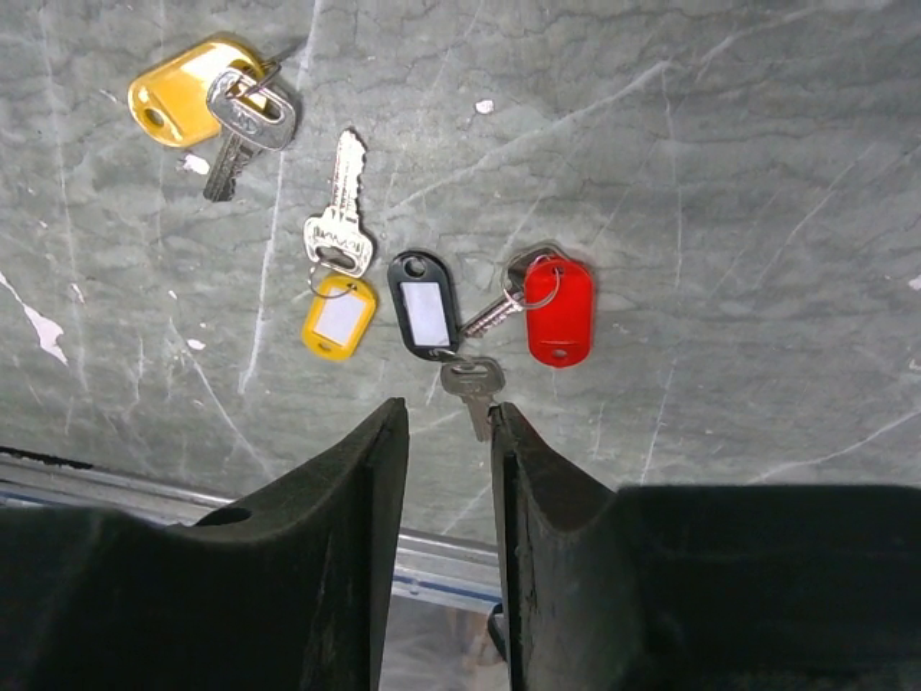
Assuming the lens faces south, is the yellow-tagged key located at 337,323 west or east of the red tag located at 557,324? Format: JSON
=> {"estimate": "east"}
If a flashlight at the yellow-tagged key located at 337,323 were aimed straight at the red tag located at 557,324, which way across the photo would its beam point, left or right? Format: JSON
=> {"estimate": "right"}
